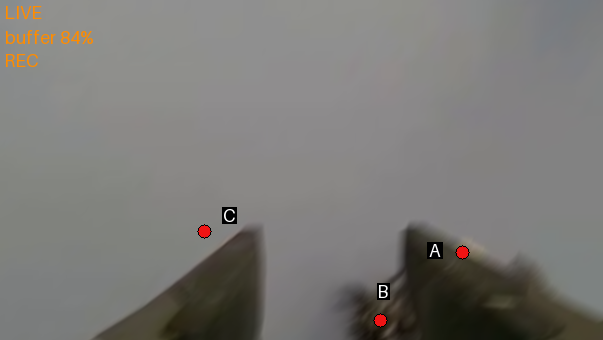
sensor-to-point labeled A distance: 9.0 cm
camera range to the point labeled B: 14.4 cm
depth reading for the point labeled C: 14.9 cm
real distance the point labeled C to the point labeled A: 8.6 cm
